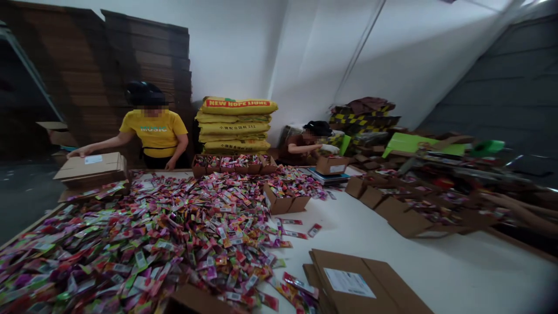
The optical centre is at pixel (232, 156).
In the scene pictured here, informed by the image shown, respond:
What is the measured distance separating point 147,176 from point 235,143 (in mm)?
1089

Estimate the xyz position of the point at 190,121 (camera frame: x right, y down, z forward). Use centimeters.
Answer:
(-56.9, -63.7, 184.5)

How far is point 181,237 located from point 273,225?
489mm

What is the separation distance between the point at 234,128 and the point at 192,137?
0.747 metres

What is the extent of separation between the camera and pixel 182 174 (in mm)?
1222

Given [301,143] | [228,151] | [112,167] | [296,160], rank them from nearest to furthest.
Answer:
[112,167], [301,143], [296,160], [228,151]

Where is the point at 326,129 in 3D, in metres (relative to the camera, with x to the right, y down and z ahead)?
(0.840, -0.318, 1.211)

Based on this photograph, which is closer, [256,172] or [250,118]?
[256,172]

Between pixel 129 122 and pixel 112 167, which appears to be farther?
pixel 129 122

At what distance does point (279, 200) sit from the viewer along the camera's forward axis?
0.760m

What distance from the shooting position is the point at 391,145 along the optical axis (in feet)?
9.411

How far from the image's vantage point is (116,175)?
2.648 ft

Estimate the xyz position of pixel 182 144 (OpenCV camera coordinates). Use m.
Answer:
(-0.410, -0.130, 1.120)

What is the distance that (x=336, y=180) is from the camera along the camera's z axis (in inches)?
46.52

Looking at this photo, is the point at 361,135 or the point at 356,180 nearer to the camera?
the point at 356,180

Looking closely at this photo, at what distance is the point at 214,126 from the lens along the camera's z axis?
1655mm

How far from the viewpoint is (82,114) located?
1.372 metres

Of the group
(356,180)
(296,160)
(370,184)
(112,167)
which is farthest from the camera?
(296,160)

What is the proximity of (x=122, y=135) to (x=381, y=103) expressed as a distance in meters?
3.862

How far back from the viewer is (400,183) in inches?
42.19

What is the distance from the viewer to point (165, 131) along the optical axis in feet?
3.341

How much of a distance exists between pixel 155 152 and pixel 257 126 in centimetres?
121.3

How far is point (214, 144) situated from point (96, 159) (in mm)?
1180
